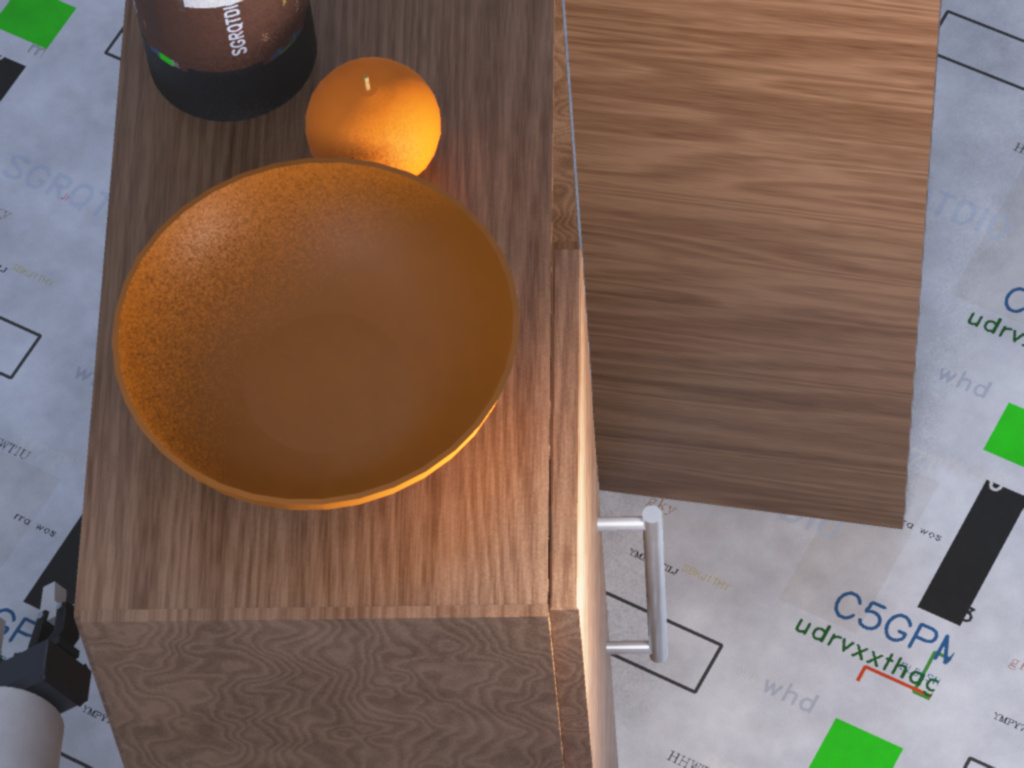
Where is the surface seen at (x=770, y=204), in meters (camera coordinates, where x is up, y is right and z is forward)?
(0.104, 0.150, 2.185)

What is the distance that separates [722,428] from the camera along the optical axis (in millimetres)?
2416

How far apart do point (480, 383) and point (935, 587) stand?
2.384 feet

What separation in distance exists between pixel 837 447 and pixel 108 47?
0.658 m

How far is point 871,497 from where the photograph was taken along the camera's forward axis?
2459 millimetres

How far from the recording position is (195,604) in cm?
179.2

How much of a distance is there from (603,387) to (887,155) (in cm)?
34.2

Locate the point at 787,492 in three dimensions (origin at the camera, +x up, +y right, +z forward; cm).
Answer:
(-7.1, 18.1, 247.3)

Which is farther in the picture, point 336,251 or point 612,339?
point 612,339

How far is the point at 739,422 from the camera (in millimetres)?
2406

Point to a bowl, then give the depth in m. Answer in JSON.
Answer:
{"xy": [316, 333], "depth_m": 1.862}

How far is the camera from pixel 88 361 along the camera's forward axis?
2593mm

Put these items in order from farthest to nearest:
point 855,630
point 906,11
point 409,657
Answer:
point 855,630
point 906,11
point 409,657

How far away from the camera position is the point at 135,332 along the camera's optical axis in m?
1.824

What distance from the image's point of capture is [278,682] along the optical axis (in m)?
1.842

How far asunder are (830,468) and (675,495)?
0.393 feet

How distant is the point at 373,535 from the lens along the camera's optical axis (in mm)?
1806

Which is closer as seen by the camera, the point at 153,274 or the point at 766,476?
the point at 153,274
